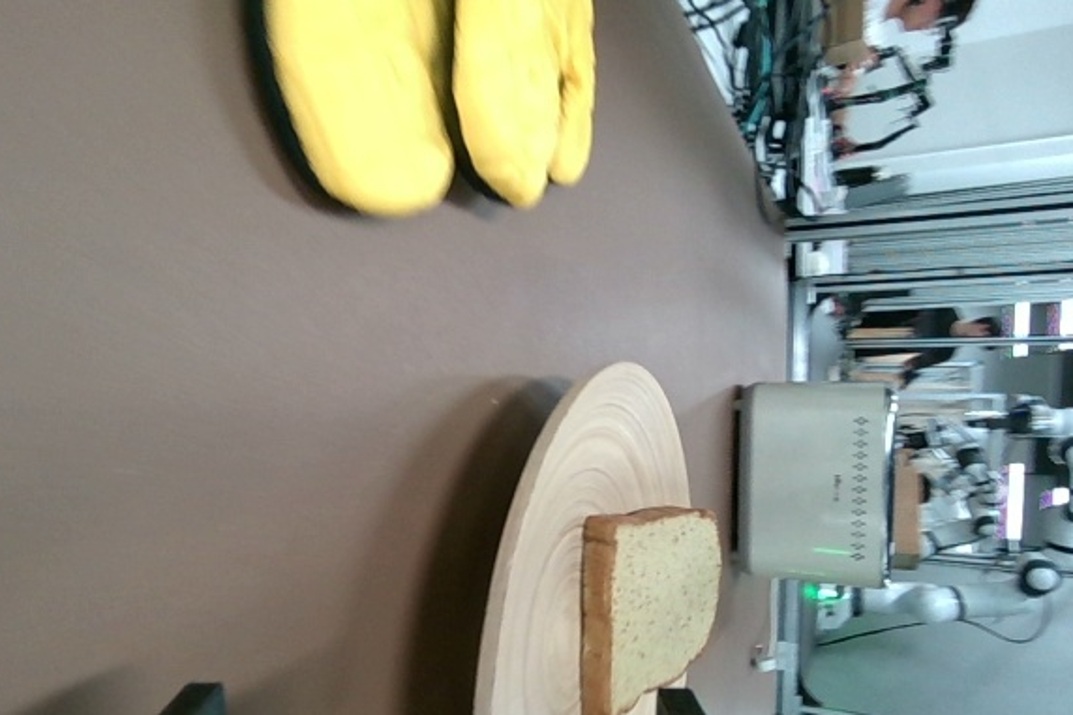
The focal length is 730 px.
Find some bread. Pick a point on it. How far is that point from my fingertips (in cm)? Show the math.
Where the fingertips would meet: at (444, 701), depth: about 16.4 cm
Bread: at (653, 560), depth: about 38.4 cm
Forward = object depth - fingertip depth = 38.4 - 16.4 = 22.0 cm
Right of the fingertips: about 9.7 cm
Down from the fingertips: about 0.8 cm
Straight-line distance = sqrt(forward^2 + right^2 + down^2) = sqrt(22.0^2 + 9.7^2 + 0.8^2) = 24.1 cm
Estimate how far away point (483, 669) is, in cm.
24.9
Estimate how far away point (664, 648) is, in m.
0.407
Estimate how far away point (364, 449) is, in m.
0.246
